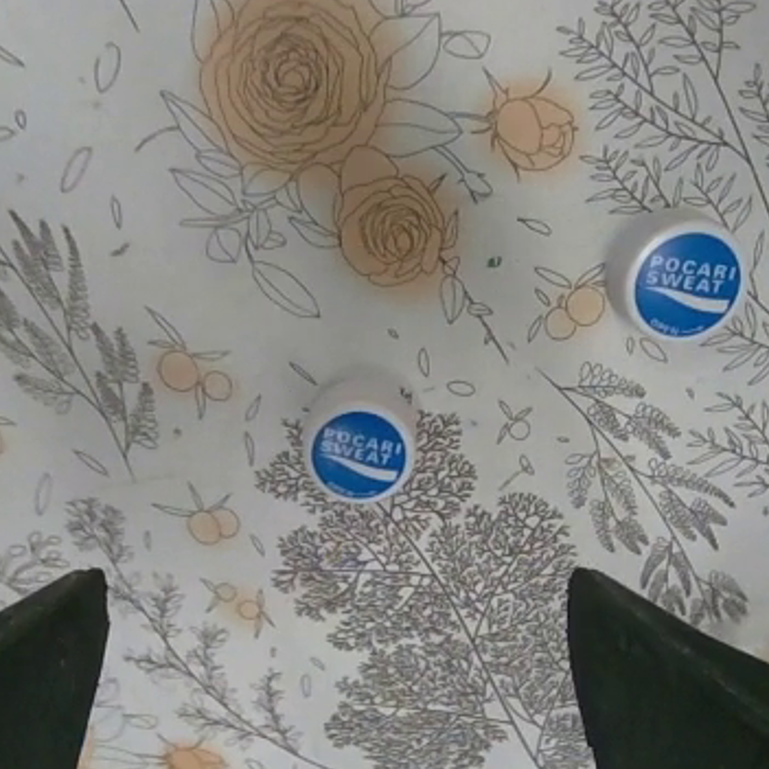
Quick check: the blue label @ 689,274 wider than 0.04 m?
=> Nope
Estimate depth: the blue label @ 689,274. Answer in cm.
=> 19.8 cm
